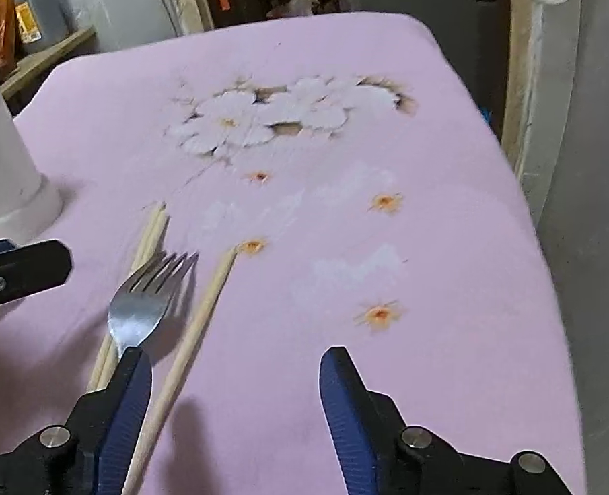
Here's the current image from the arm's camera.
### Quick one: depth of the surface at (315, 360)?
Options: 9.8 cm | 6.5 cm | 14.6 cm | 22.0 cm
14.6 cm

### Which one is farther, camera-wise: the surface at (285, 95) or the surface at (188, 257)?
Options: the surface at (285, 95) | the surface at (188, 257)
the surface at (285, 95)

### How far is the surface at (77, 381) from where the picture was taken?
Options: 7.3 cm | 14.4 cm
14.4 cm

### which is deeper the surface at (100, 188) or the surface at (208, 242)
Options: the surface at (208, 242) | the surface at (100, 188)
the surface at (100, 188)

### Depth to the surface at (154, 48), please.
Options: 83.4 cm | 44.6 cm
44.6 cm

